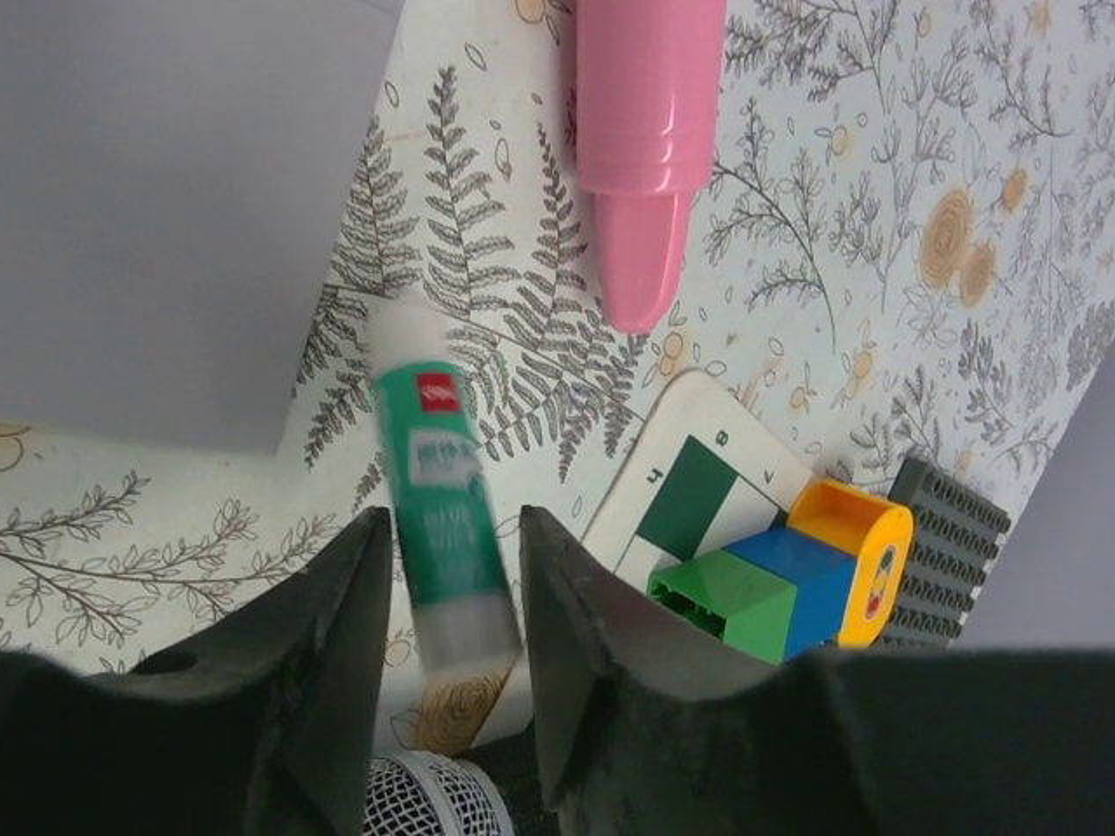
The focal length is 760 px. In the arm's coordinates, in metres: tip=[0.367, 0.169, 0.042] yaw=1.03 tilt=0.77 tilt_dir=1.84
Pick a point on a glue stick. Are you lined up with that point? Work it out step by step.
Glue stick: at (467, 631)
Spot straight below the gripper: (452, 519)
Offset right in the picture ≈ -0.013 m
Offset up in the picture ≈ -0.007 m
Picture right, in the arm's axes = (cos(yaw), sin(yaw)) = (cos(1.03), sin(1.03)) = (0.515, 0.857)
Picture up, in the arm's axes = (-sin(yaw), cos(yaw)) = (-0.857, 0.515)
Move = offset right × picture right + offset up × picture up = -0.013 × (0.515, 0.857) + (-0.007) × (-0.857, 0.515) = (-0.001, -0.015) m
Target = tip + move = (0.367, 0.169) + (-0.001, -0.015) = (0.366, 0.154) m
Length of the move = √((-0.001)² + (-0.015)²) = 0.015 m
Lined up (within 0.02 m)? 0.015 < 0.02, so yes
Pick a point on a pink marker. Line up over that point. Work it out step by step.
Pink marker: at (647, 39)
Spot straight below the gripper: (452, 519)
Offset right in the picture ≈ 0.059 m
Offset up in the picture ≈ 0.090 m
Picture right, in the arm's axes = (cos(yaw), sin(yaw)) = (cos(1.03), sin(1.03)) = (0.515, 0.857)
Picture up, in the arm's axes = (-sin(yaw), cos(yaw)) = (-0.857, 0.515)
Move = offset right × picture right + offset up × picture up = 0.059 × (0.515, 0.857) + 0.090 × (-0.857, 0.515) = (-0.047, 0.097) m
Target = tip + move = (0.367, 0.169) + (-0.047, 0.097) = (0.320, 0.266) m
Length of the move = √((-0.047)² + 0.097²) = 0.108 m
Lined up before the move (within 0.02 m)? 0.108 ≥ 0.02, so no
